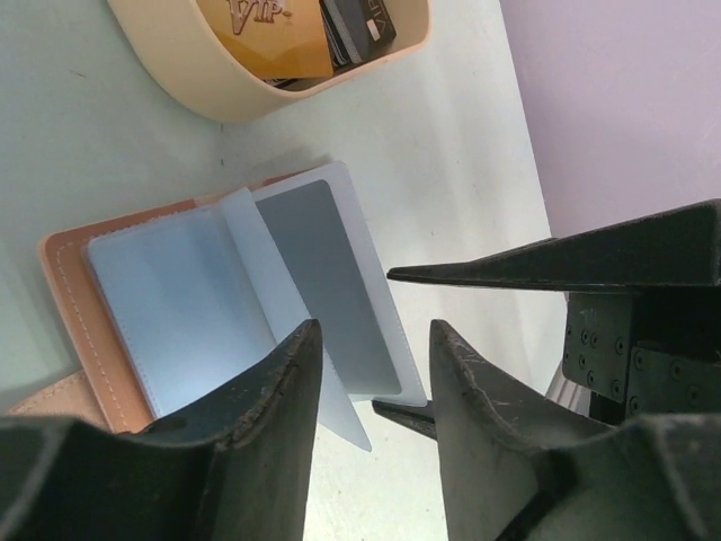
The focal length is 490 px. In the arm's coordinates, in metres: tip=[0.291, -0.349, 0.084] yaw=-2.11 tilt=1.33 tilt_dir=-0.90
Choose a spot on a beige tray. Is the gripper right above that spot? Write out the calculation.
Beige tray: pixel (186, 59)
Spot straight below the gripper: (226, 345)
Offset right in the image ≈ -0.044 m
Offset up in the image ≈ 0.090 m
Image right, in the arm's axes = (cos(yaw), sin(yaw)) = (cos(-2.11), sin(-2.11)) = (-0.513, -0.858)
Image up, in the arm's axes = (-sin(yaw), cos(yaw)) = (0.858, -0.513)
Move = offset right × image right + offset up × image up = -0.044 × (-0.513, -0.858) + 0.090 × (0.858, -0.513) = (0.100, -0.008) m
Target = tip + move = (0.291, -0.349) + (0.100, -0.008) = (0.391, -0.357) m
Distance to move = √(0.100² + (-0.008)²) = 0.100 m
Lined up (within 0.02 m)? 0.100 ≥ 0.02, so no
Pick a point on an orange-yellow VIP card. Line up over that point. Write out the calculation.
Orange-yellow VIP card: pixel (269, 30)
Spot straight below the gripper: (226, 345)
Offset right in the image ≈ -0.003 m
Offset up in the image ≈ 0.134 m
Image right, in the arm's axes = (cos(yaw), sin(yaw)) = (cos(-2.11), sin(-2.11)) = (-0.513, -0.858)
Image up, in the arm's axes = (-sin(yaw), cos(yaw)) = (0.858, -0.513)
Move = offset right × image right + offset up × image up = -0.003 × (-0.513, -0.858) + 0.134 × (0.858, -0.513) = (0.117, -0.066) m
Target = tip + move = (0.291, -0.349) + (0.117, -0.066) = (0.408, -0.415) m
Distance to move = √(0.117² + (-0.066)²) = 0.134 m
Lined up to begin with (within 0.02 m)? 0.134 ≥ 0.02, so no
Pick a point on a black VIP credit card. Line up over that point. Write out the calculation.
Black VIP credit card: pixel (358, 27)
Spot straight below the gripper: (226, 345)
Offset right in the image ≈ 0.054 m
Offset up in the image ≈ 0.176 m
Image right, in the arm's axes = (cos(yaw), sin(yaw)) = (cos(-2.11), sin(-2.11)) = (-0.513, -0.858)
Image up, in the arm's axes = (-sin(yaw), cos(yaw)) = (0.858, -0.513)
Move = offset right × image right + offset up × image up = 0.054 × (-0.513, -0.858) + 0.176 × (0.858, -0.513) = (0.123, -0.137) m
Target = tip + move = (0.291, -0.349) + (0.123, -0.137) = (0.414, -0.486) m
Distance to move = √(0.123² + (-0.137)²) = 0.184 m
Lined up to begin with (within 0.02 m)? 0.184 ≥ 0.02, so no
